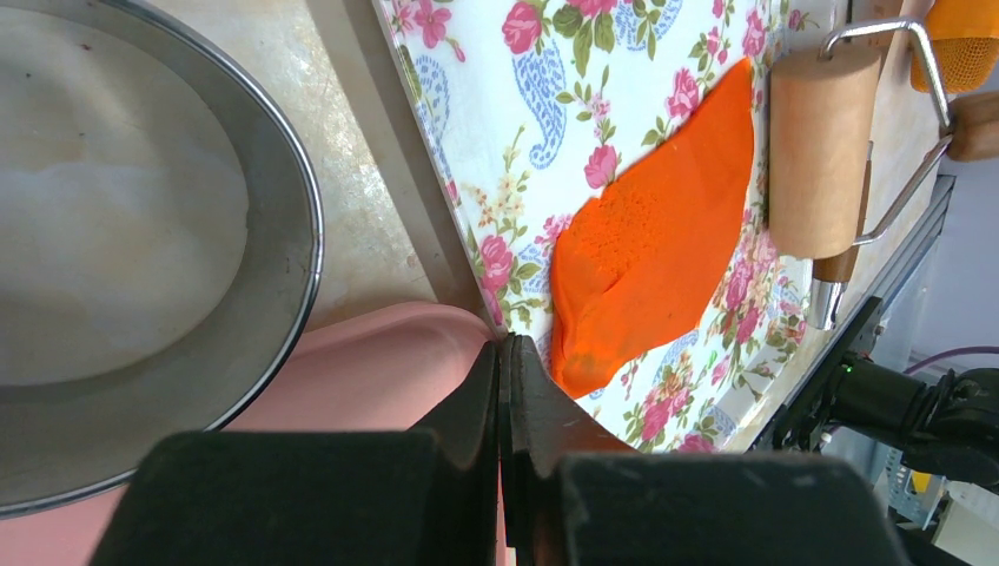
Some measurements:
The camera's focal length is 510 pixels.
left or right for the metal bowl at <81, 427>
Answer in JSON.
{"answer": "left"}
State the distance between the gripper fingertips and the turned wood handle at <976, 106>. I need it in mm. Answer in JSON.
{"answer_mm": 242}
